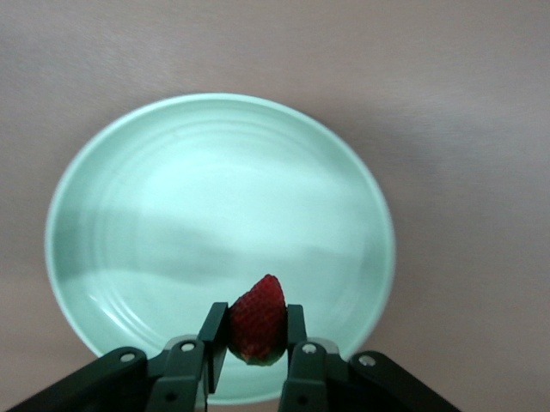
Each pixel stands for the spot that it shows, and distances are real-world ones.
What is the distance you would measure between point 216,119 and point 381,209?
0.104 m

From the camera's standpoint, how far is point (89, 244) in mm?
196

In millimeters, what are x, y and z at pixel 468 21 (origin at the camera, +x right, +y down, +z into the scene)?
(106, -105, 183)

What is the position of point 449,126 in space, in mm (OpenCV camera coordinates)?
(104, -50, 200)

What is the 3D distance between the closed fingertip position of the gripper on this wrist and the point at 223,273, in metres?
0.062

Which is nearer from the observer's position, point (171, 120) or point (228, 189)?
point (171, 120)

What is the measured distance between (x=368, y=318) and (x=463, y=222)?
91 millimetres

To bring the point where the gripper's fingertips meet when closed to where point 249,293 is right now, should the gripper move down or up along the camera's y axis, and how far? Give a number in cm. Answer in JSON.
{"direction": "up", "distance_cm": 2.3}

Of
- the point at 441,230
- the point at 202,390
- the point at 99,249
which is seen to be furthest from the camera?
the point at 441,230

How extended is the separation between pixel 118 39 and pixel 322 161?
0.419 ft

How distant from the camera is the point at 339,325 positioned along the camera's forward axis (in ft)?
0.728

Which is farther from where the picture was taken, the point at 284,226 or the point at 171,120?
the point at 284,226

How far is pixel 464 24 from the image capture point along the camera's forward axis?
0.183 metres

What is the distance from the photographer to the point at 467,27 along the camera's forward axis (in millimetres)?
184

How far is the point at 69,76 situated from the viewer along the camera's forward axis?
0.179 m

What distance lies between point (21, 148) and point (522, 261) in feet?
1.085

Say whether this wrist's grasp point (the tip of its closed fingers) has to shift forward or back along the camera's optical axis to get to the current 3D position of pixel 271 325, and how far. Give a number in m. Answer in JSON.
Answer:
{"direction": "back", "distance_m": 0.020}

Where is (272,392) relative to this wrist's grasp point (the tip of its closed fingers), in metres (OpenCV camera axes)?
(0.007, 0.063, 0.061)

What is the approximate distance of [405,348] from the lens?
0.251m

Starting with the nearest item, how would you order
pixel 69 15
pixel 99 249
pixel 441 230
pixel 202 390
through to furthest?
pixel 202 390
pixel 69 15
pixel 99 249
pixel 441 230

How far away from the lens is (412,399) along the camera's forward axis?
91 mm

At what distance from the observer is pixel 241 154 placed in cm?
19.3

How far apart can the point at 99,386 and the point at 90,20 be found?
0.174 m

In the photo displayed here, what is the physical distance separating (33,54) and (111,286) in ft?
0.451

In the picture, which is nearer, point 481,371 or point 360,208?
point 360,208

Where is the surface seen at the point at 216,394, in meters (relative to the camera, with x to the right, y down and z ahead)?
(-0.042, 0.126, 0.225)

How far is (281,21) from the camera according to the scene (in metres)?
0.177
